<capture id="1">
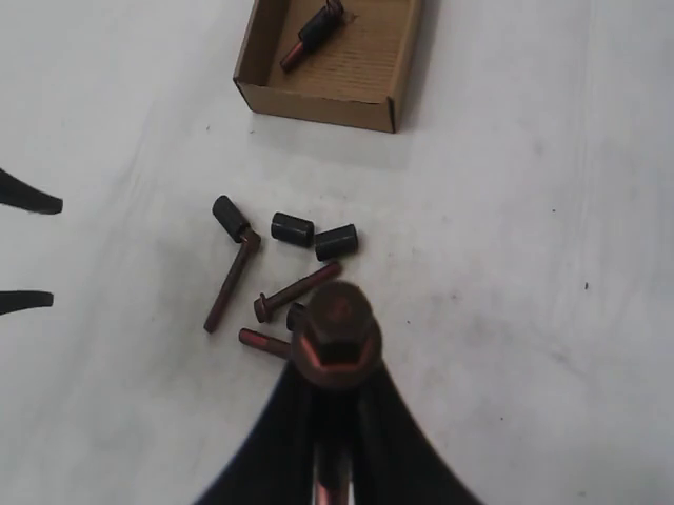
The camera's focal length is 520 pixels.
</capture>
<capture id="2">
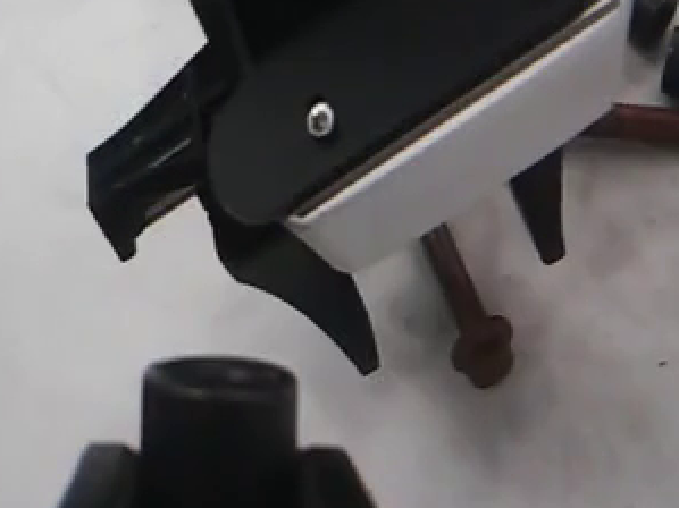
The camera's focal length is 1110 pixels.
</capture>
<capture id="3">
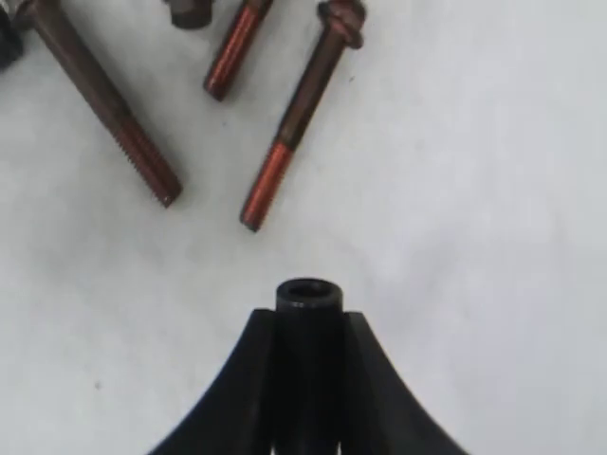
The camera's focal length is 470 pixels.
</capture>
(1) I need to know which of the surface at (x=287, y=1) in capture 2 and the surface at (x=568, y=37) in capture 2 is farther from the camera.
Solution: The surface at (x=287, y=1) in capture 2
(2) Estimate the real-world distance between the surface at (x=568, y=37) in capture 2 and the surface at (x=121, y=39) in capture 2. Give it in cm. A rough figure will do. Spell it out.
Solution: Twenty-eight centimetres
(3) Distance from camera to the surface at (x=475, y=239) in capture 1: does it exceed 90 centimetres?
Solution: No
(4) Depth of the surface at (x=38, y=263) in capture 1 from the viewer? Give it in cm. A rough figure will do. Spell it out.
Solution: Forty-eight centimetres
